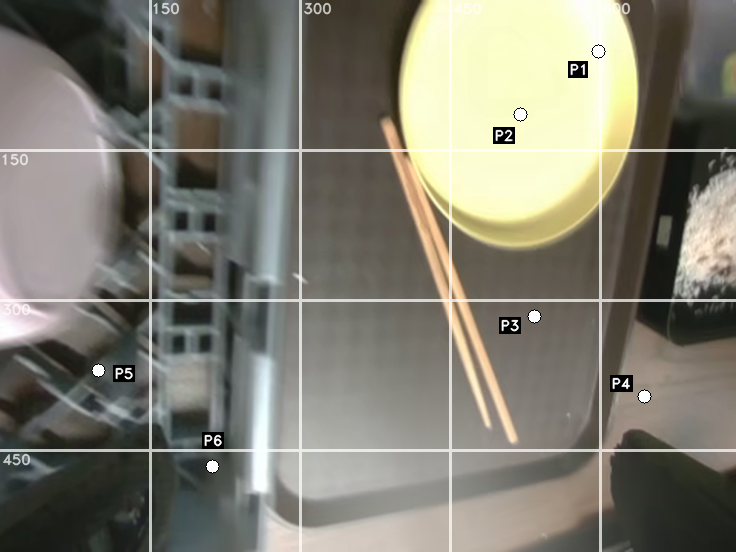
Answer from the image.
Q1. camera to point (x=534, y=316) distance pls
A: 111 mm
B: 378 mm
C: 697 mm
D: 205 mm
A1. B

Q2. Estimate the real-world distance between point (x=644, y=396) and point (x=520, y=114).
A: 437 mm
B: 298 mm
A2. B

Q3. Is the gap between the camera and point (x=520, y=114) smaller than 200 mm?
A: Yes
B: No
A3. B

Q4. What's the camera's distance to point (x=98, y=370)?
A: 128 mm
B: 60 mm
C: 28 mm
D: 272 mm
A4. D

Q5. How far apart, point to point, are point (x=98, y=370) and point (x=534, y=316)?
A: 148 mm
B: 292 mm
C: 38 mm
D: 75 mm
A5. B

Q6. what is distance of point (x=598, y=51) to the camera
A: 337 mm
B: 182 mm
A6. A

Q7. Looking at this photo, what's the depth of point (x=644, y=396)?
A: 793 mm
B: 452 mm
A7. B

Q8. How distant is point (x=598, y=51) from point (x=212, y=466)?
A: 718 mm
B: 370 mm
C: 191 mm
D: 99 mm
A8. B

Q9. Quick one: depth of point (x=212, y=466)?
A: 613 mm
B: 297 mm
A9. B

